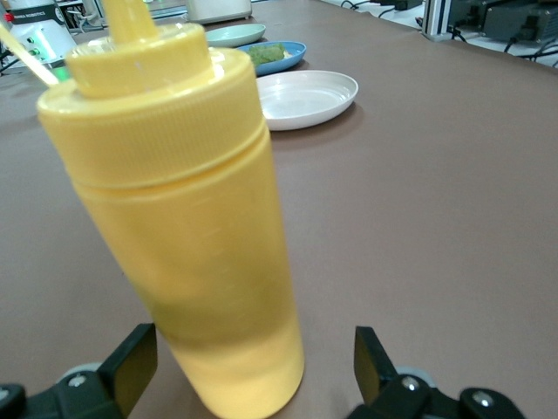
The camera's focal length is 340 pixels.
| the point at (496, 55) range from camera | 582mm |
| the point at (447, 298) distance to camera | 211mm |
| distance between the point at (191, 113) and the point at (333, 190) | 253mm |
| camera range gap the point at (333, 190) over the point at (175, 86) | 245mm |
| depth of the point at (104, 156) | 77mm |
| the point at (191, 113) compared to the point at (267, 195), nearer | the point at (191, 113) |
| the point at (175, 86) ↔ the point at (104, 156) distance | 23mm |
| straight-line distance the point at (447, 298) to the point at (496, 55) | 563mm |
